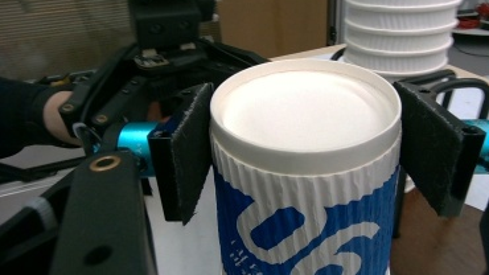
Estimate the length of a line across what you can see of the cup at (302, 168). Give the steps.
Physical size: about 5.7 cm
Edges: (214, 168), (399, 168)
Size in the image = 399 - 214 = 185 px
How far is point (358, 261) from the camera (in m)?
0.088
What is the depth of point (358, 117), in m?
0.090
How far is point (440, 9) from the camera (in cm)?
18.3
